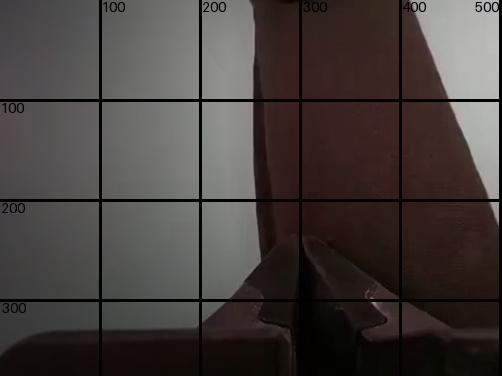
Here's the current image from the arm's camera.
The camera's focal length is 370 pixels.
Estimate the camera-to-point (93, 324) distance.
The camera is 158 mm from point (93, 324).

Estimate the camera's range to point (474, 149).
141 mm.

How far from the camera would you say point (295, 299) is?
Maybe 69 mm.

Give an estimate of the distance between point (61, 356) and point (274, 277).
Approximately 47 mm.

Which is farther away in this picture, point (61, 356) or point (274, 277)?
That would be point (274, 277).

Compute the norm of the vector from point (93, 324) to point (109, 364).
About 139 mm.

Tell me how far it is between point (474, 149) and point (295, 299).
Roughly 112 mm in a straight line.

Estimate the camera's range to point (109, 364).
36 mm or so.

